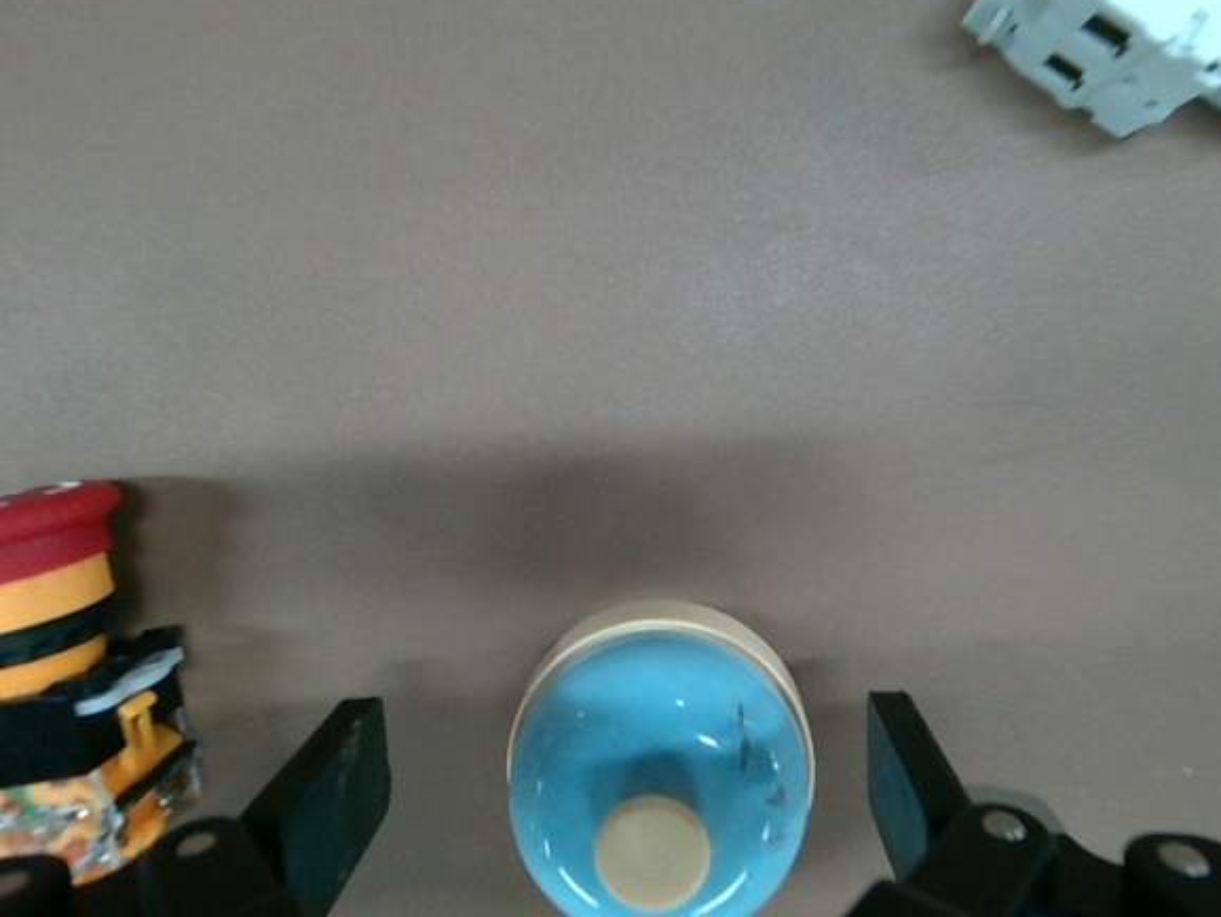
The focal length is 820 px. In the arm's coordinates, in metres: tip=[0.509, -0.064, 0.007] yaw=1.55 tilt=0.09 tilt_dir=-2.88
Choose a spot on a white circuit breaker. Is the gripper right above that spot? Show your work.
White circuit breaker: at (1137, 9)
Spot straight below the gripper: (626, 710)
Gap right in the picture ~ 0.089 m
Gap up in the picture ~ 0.128 m
Picture right, in the arm's axes = (cos(yaw), sin(yaw)) = (cos(1.55), sin(1.55)) = (0.021, 1.000)
Picture up, in the arm's axes = (-sin(yaw), cos(yaw)) = (-1.000, 0.021)
Move = gap right * picture right + gap up * picture up = 0.089 * (0.021, 1.000) + 0.128 * (-1.000, 0.021) = (-0.126, 0.092) m
Target = tip + move = (0.509, -0.064) + (-0.126, 0.092) = (0.383, 0.028) m
Length of the move = sqrt((-0.126)**2 + 0.092**2) = 0.156 m
Lined up (within 0.02 m)? 0.156 >= 0.02, so no
